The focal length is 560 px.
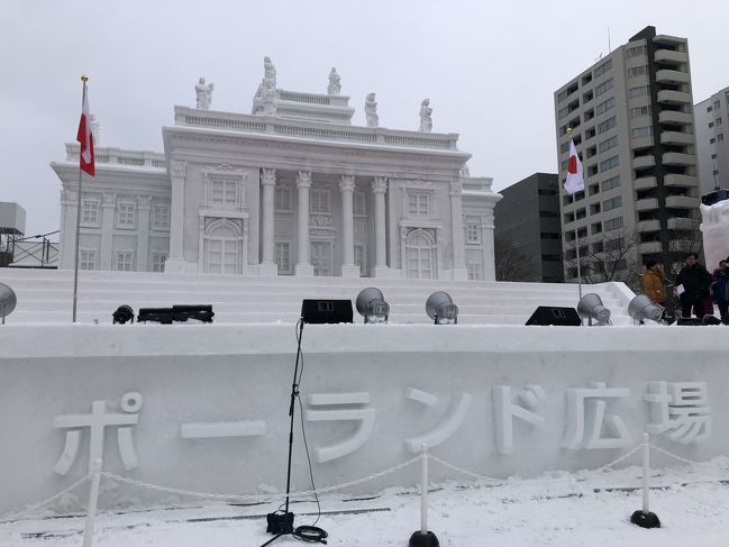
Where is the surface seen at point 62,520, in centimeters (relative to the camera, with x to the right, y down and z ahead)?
(-273, 223, 503)

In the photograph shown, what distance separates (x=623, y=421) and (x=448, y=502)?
2645 millimetres

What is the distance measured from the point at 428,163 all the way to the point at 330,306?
27260mm

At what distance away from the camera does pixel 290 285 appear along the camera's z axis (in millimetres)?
13361

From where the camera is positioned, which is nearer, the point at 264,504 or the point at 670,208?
the point at 264,504

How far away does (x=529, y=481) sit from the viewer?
6342 mm

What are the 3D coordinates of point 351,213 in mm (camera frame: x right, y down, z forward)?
(-769, -3386, 31626)

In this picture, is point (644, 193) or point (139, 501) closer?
point (139, 501)

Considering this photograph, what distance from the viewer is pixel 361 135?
32188 millimetres

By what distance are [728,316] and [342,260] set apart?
23287 mm

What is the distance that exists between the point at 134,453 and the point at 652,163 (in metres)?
63.2

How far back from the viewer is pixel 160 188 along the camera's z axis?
33.8 metres

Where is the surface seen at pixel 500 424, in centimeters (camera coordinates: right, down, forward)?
(155, 172, 634)

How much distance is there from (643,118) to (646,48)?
7435mm

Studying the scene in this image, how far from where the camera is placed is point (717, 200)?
16724mm

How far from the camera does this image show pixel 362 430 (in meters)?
5.93

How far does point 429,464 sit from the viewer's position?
6.10 m

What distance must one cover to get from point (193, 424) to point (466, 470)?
3.02 meters

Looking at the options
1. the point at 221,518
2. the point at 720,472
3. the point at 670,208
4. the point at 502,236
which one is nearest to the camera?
the point at 221,518

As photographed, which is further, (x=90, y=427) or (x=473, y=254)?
(x=473, y=254)

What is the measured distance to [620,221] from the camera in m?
59.5

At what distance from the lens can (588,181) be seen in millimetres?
65038

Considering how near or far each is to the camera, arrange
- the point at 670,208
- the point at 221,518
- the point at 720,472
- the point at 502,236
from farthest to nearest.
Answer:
the point at 502,236 > the point at 670,208 > the point at 720,472 > the point at 221,518
